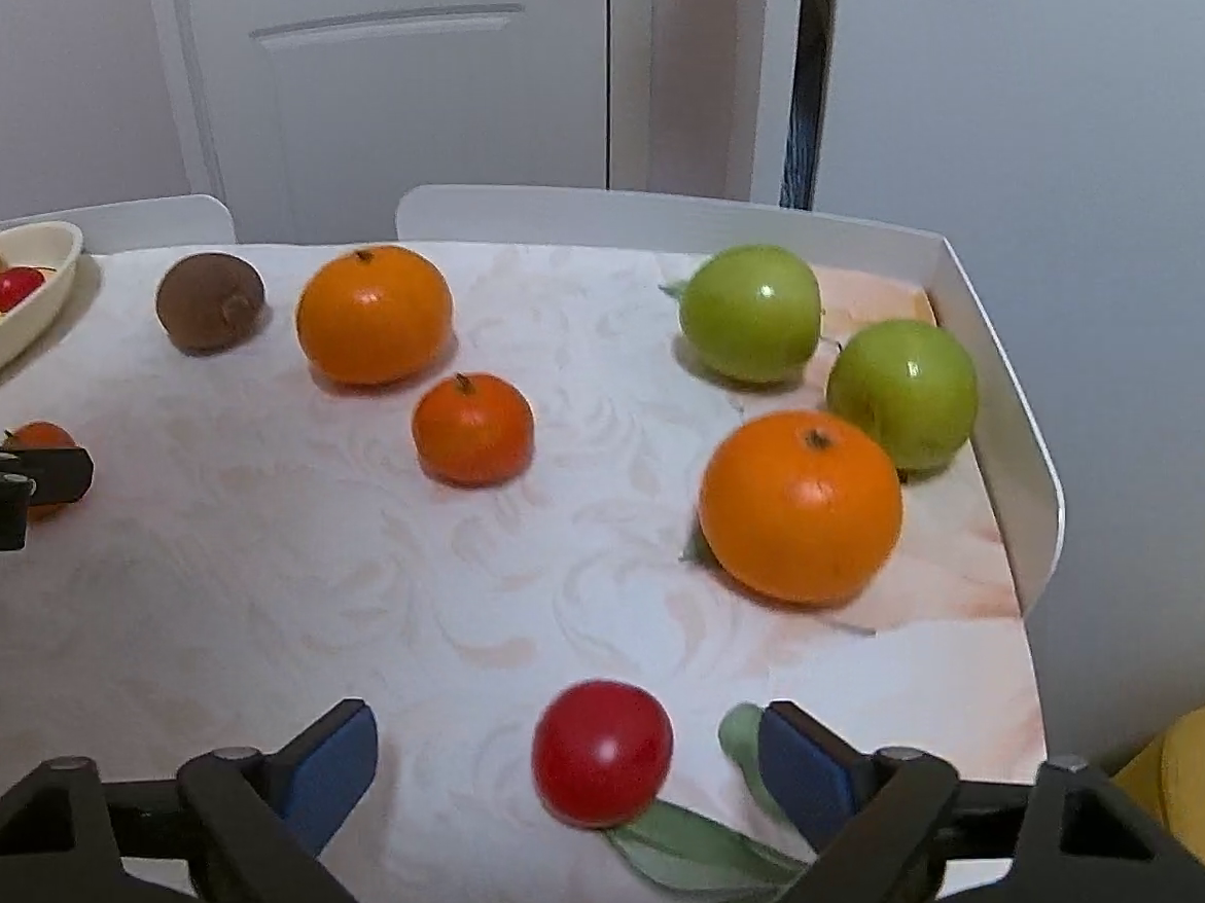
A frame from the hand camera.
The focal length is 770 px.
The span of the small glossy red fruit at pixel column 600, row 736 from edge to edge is 30 millimeters.
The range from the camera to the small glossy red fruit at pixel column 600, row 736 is 154 millimeters.
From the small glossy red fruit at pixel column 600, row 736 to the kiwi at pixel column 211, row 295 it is 267 millimeters.
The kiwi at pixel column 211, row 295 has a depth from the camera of 305 millimeters.
